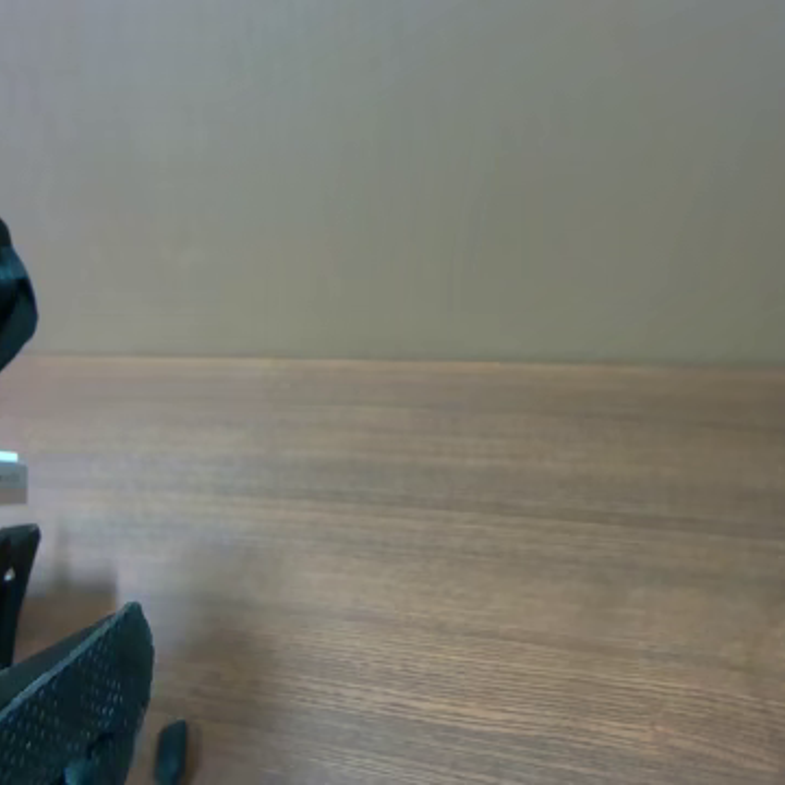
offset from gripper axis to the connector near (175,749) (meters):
left 0.133, down 0.187
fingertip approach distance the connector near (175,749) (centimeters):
13.2
